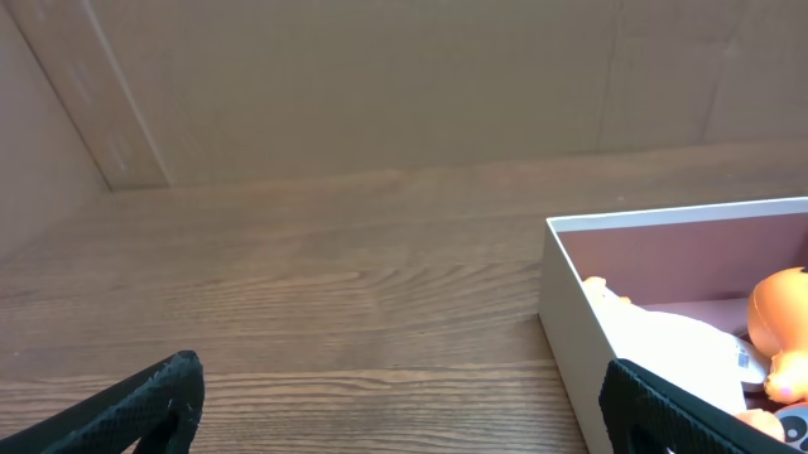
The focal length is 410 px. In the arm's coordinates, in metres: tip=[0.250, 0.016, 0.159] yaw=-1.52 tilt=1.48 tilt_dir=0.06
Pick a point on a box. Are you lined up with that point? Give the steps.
Box: at (683, 259)
Going straight down, the gripper lands: below the picture
Error right in the picture ≈ 0.198 m
Error up in the picture ≈ 0.183 m
Picture right, in the arm's axes = (cos(yaw), sin(yaw)) = (cos(-1.52), sin(-1.52)) = (0.051, -0.999)
Picture up, in the arm's axes = (-sin(yaw), cos(yaw)) = (0.999, 0.051)
Move = error right × picture right + error up × picture up = 0.198 × (0.051, -0.999) + 0.183 × (0.999, 0.051) = (0.193, -0.188) m
New position = tip + move = (0.250, 0.016) + (0.193, -0.188) = (0.443, -0.172) m
Distance to move = √(0.193² + (-0.188)²) = 0.269 m
Lined up (within 0.02 m)? 0.269 ≥ 0.02, so no
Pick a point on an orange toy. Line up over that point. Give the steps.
Orange toy: at (778, 300)
Going straight down, the gripper lands: below the picture
Error right in the picture ≈ 0.218 m
Error up in the picture ≈ 0.124 m
Picture right, in the arm's axes = (cos(yaw), sin(yaw)) = (cos(-1.52), sin(-1.52)) = (0.051, -0.999)
Picture up, in the arm's axes = (-sin(yaw), cos(yaw)) = (0.999, 0.051)
Move = error right × picture right + error up × picture up = 0.218 × (0.051, -0.999) + 0.124 × (0.999, 0.051) = (0.135, -0.211) m
New position = tip + move = (0.250, 0.016) + (0.135, -0.211) = (0.385, -0.195) m
Distance to move = √(0.135² + (-0.211)²) = 0.250 m
Lined up already (within 0.02 m)? 0.250 ≥ 0.02, so no
